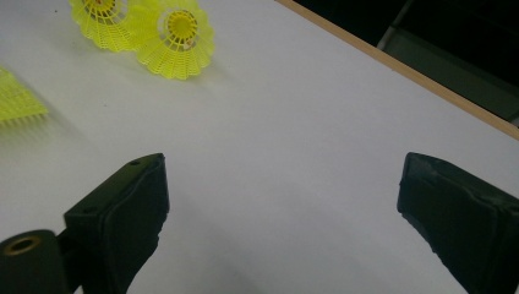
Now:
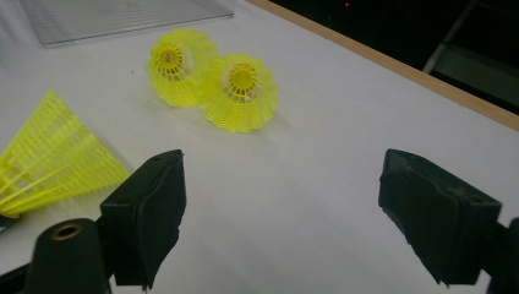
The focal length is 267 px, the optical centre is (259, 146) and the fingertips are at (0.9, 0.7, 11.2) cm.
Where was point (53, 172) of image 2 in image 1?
out of view
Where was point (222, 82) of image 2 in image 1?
[158, 27]
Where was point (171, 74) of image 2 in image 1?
[103, 16]
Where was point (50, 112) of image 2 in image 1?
out of view
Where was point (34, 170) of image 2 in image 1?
out of view
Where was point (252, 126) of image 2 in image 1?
[189, 73]
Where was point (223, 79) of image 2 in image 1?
[158, 21]
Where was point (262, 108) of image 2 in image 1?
[200, 56]
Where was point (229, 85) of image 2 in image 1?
[167, 32]
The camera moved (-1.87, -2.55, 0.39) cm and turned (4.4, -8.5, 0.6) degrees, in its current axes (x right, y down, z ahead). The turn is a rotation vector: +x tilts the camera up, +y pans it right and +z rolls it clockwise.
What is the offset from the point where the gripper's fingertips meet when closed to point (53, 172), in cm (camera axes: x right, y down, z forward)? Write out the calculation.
Match in image 1: out of view, so can't triangulate
Depth ≈ 13.4 cm
Right of the camera = (x − centre x) × depth ÷ focal length = (53 − 259) × 13.4 ÷ 267 = -10.3 cm
Down from the camera = (y − centre y) × depth ÷ focal length = (172 − 146) × 13.4 ÷ 267 = 1.3 cm
Offset = (right, down, depth) − fingertips = (-10.3, 1.3, 13.4) − (0.9, 0.7, 11.2) = (-11.2, 0.6, 2.2) cm
Would closing now pinch that exact spot? no
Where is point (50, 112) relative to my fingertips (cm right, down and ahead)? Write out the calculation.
Match in image 1: out of view, so can't triangulate
Depth ≈ 13.2 cm
Right of the camera = (x − centre x) × depth ÷ focal length = (50 − 259) × 13.2 ÷ 267 = -10.3 cm
Down from the camera = (y − centre y) × depth ÷ focal length = (112 − 146) × 13.2 ÷ 267 = -1.7 cm
Offset = (right, down, depth) − fingertips = (-10.3, -1.7, 13.2) − (0.9, 0.7, 11.2) = (-11.2, -2.4, 2.0) cm
Would closing now pinch that exact spot? no
